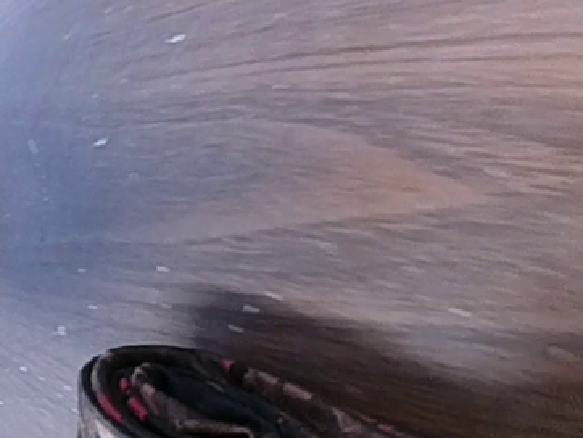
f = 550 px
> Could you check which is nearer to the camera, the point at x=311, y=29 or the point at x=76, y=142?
the point at x=311, y=29
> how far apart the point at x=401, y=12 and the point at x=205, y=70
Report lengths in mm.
62mm
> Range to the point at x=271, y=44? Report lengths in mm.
135mm
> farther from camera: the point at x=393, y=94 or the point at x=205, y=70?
the point at x=205, y=70
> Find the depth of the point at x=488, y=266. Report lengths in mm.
93mm
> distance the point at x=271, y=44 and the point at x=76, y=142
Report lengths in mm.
98mm
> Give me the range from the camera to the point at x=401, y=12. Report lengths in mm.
111mm
